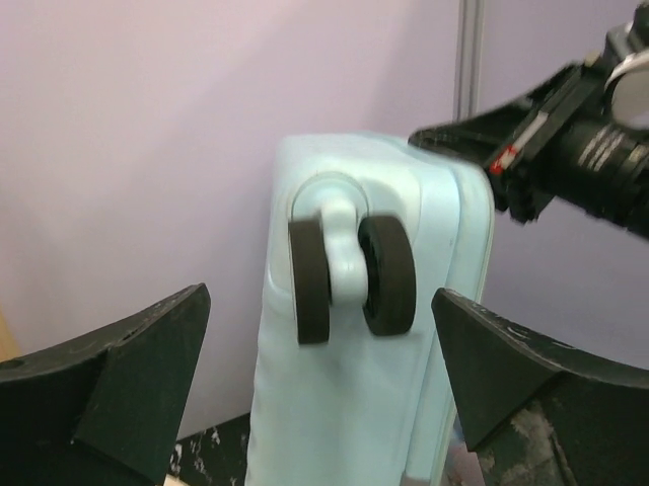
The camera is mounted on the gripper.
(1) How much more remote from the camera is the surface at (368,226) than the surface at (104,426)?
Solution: 113 mm.
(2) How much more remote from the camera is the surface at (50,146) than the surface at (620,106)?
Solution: 236 mm.
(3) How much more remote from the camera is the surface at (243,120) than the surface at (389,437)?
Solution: 332 mm.
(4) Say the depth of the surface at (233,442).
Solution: 691 mm.
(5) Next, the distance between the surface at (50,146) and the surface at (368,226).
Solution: 487 mm.
